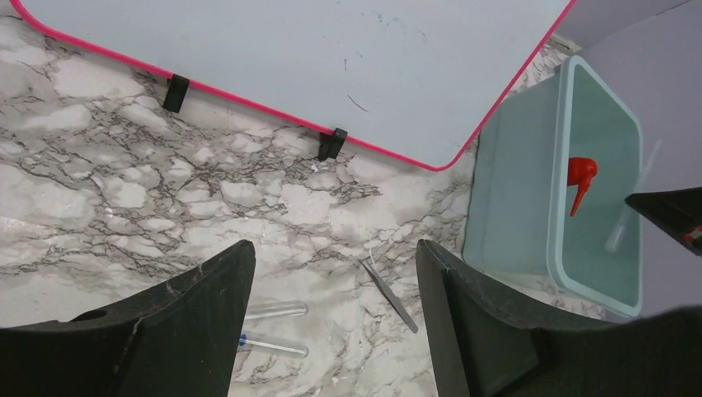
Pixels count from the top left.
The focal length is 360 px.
Input: To widen the gripper's gap from the pale teal plastic bin at x=564, y=120, is a move to the left or to the right needed?
Output: Left.
Input: Judging by the photo, is the pale teal plastic bin at x=564, y=120 more to the left or more to the right than the whiteboard at x=393, y=70?
Output: Right.
Input: In the direction the gripper is pointing, would moving 0.4 metres leave the fingertips short of the whiteboard at x=393, y=70?
Output: No.
